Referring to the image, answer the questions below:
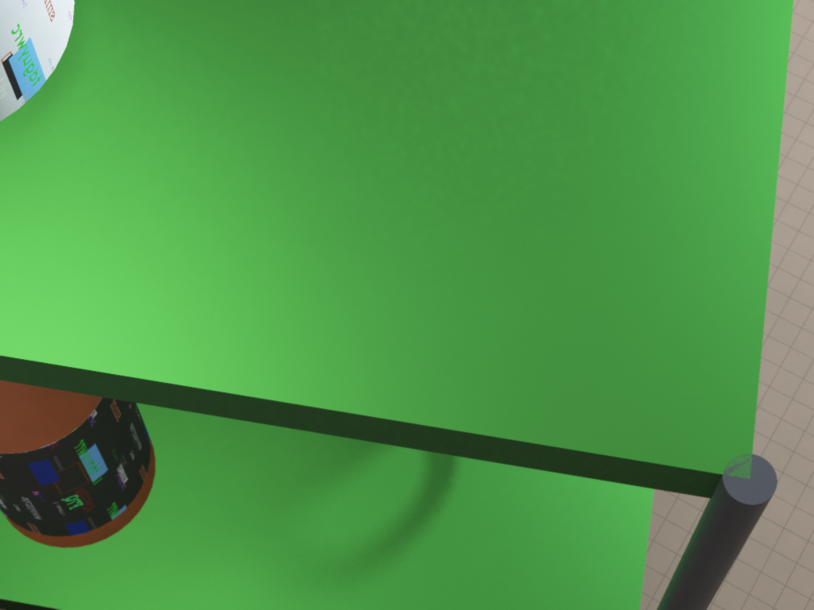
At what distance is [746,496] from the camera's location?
39.5 cm

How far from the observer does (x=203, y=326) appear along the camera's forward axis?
417 millimetres

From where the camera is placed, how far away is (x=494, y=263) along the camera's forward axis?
1.394ft

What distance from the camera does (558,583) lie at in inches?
25.76

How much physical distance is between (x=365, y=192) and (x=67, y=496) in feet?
0.78

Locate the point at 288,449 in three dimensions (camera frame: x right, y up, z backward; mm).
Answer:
(-50, -62, -681)

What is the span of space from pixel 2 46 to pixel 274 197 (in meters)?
0.08

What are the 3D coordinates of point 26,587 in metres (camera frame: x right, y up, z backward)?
(-0.155, -0.115, -0.655)

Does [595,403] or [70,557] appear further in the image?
[70,557]

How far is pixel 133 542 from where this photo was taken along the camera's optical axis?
0.66m

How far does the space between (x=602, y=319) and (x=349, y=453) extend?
28.0 centimetres

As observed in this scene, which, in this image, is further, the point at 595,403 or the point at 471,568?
the point at 471,568

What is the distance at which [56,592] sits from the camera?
65.4 cm

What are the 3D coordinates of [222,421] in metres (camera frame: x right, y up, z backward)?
(-0.079, -0.050, -0.687)

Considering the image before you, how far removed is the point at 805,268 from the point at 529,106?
0.33 meters

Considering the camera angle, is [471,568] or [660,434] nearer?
[660,434]

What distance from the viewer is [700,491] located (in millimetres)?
410

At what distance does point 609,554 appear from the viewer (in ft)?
2.16

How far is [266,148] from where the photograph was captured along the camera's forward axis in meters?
0.44

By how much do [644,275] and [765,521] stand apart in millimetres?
294

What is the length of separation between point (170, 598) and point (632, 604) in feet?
0.61
